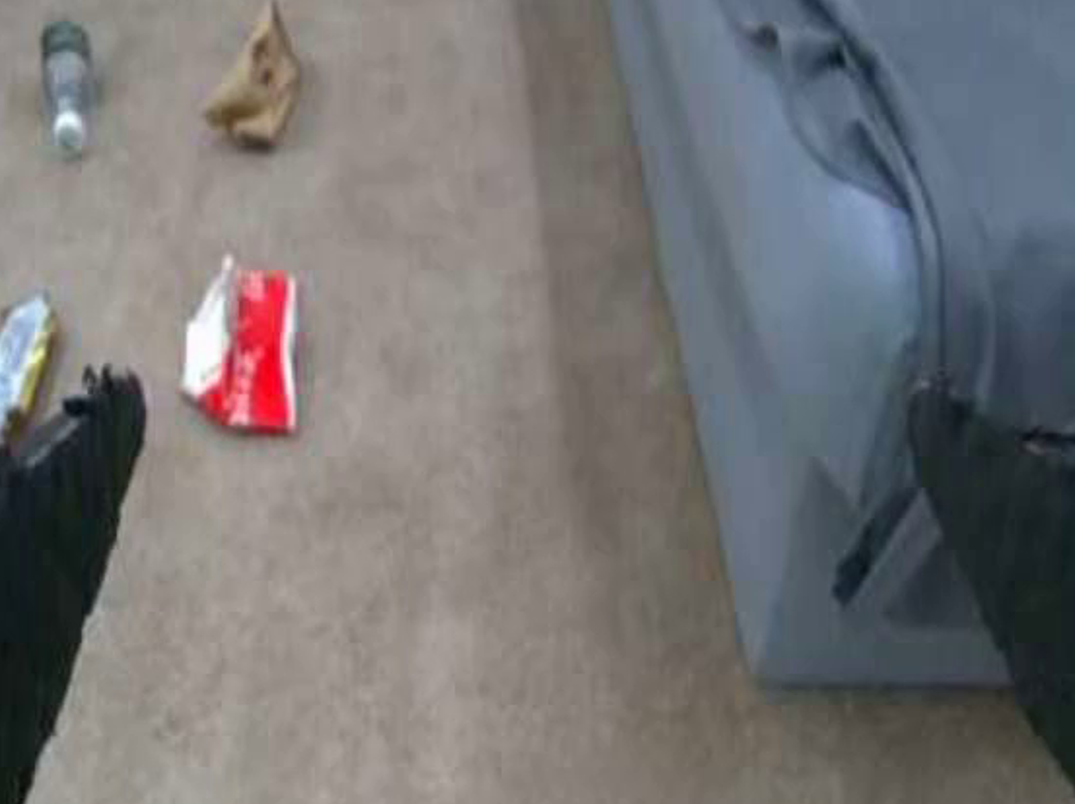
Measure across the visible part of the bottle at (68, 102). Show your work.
Physical size ≈ 15.0 cm
Opposite edges: (64, 19), (72, 157)
Size in the image = √((72 − 64)² + (157 − 19)²) = 138 px
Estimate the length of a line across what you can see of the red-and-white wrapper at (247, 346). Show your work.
Physical size ≈ 9.7 cm
Opposite edges: (185, 346), (294, 346)
Size in the image = 294 − 185 = 109 px
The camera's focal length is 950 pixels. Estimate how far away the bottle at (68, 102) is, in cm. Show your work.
Distance = focal length × physical size ÷ size in the image = 950 × 15.0 ÷ 138 = 103.3 cm
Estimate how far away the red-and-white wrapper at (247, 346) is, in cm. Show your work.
Distance = focal length × physical size ÷ size in the image = 950 × 9.7 ÷ 109 = 84.5 cm
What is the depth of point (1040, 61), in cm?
51.0
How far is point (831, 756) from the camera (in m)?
0.635
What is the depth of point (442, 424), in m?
0.822
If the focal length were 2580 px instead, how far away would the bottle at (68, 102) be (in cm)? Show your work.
Distance = focal length × physical size ÷ size in the image = 2580 × 15.0 ÷ 138 = 280.4 cm
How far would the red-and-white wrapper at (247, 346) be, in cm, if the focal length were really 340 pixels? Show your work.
Distance = focal length × physical size ÷ size in the image = 340 × 9.7 ÷ 109 = 30.3 cm
